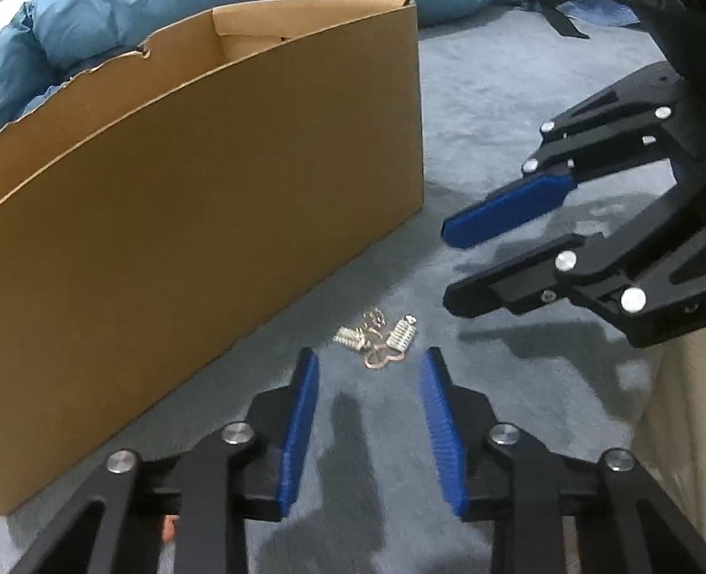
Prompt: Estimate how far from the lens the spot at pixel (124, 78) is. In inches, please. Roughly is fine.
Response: It's about 9 in away.

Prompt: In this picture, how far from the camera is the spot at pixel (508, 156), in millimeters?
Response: It's about 237 mm away.

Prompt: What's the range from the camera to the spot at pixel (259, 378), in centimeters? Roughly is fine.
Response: Somewhere near 16 cm.

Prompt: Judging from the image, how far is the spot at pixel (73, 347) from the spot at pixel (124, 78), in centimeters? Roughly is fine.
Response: Somewhere around 23 cm.

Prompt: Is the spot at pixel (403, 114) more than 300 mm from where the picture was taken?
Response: No.

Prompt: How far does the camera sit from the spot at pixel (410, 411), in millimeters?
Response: It's about 138 mm away.

